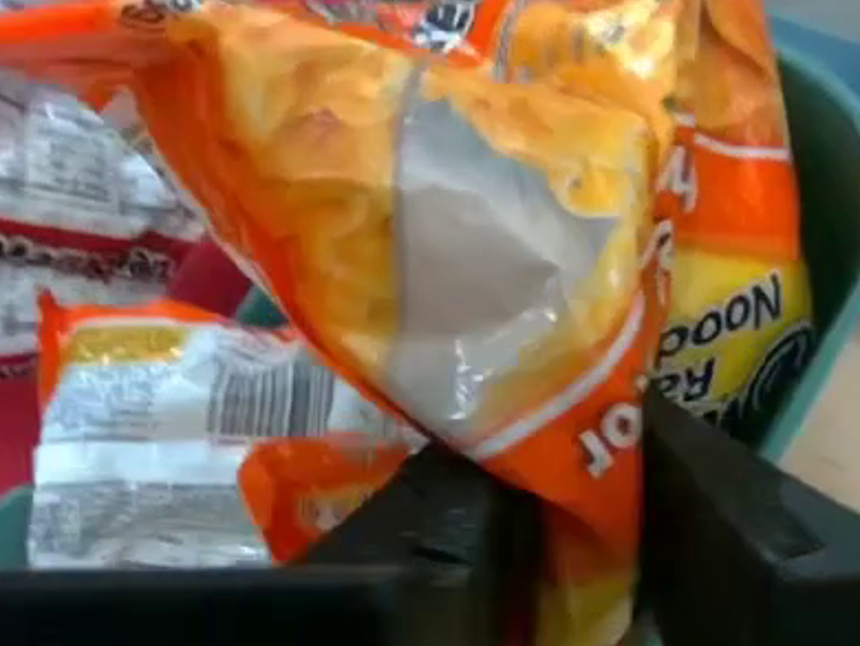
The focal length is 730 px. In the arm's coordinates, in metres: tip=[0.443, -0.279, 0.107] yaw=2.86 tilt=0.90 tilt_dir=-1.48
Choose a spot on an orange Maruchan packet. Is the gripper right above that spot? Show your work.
Orange Maruchan packet: pixel (477, 219)
Spot straight below the gripper: (584, 427)
Offset right in the picture ≈ 0.004 m
Offset up in the picture ≈ 0.011 m
Picture right, in the arm's axes = (cos(yaw), sin(yaw)) = (cos(2.86), sin(2.86)) = (-0.961, 0.278)
Picture up, in the arm's axes = (-sin(yaw), cos(yaw)) = (-0.278, -0.961)
Move = offset right × picture right + offset up × picture up = 0.004 × (-0.961, 0.278) + 0.011 × (-0.278, -0.961) = (-0.007, -0.009) m
Target = tip + move = (0.443, -0.279) + (-0.007, -0.009) = (0.436, -0.288) m
Length of the move = √((-0.007)² + (-0.009)²) = 0.011 m
Lined up (within 0.02 m)? 0.011 < 0.02, so yes
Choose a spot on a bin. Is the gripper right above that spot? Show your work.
Bin: pixel (845, 195)
Spot straight below the gripper: (584, 427)
Offset right in the picture ≈ 0.044 m
Offset up in the picture ≈ 0.046 m
Picture right, in the arm's axes = (cos(yaw), sin(yaw)) = (cos(2.86), sin(2.86)) = (-0.961, 0.278)
Picture up, in the arm's axes = (-sin(yaw), cos(yaw)) = (-0.278, -0.961)
Move = offset right × picture right + offset up × picture up = 0.044 × (-0.961, 0.278) + 0.046 × (-0.278, -0.961) = (-0.055, -0.032) m
Target = tip + move = (0.443, -0.279) + (-0.055, -0.032) = (0.388, -0.311) m
Length of the move = √((-0.055)² + (-0.032)²) = 0.064 m
Lined up (within 0.02 m)? 0.064 ≥ 0.02, so no
